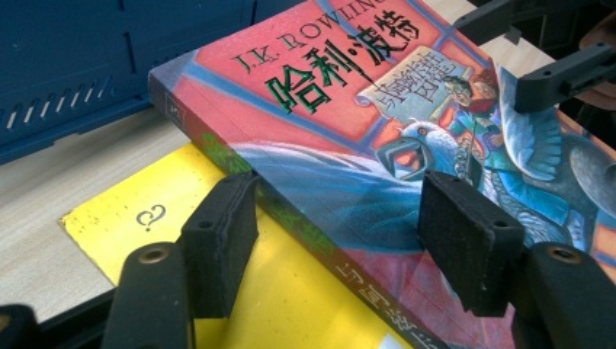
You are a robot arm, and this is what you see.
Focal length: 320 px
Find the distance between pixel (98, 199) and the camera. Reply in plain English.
The distance between the lens and pixel (98, 199) is 9.6 centimeters.
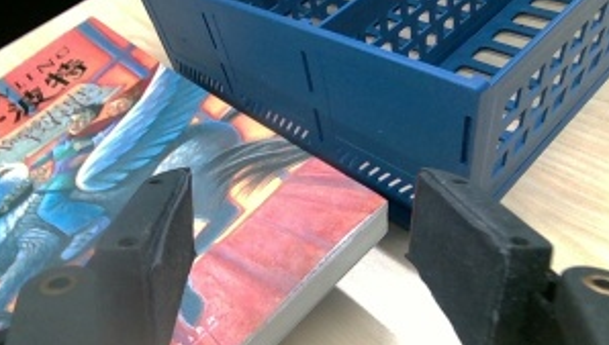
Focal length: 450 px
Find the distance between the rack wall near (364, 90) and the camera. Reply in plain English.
The distance between the lens and the rack wall near (364, 90) is 19.5 centimeters.
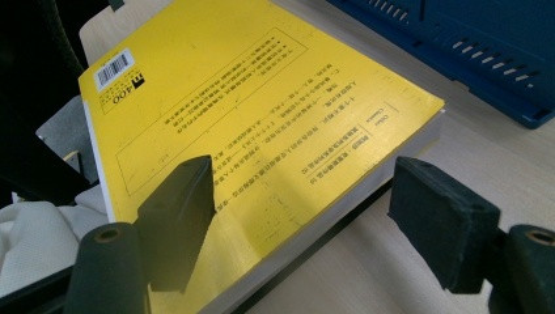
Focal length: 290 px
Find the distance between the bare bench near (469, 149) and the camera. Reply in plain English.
The distance between the lens and the bare bench near (469, 149) is 15.1 centimeters.
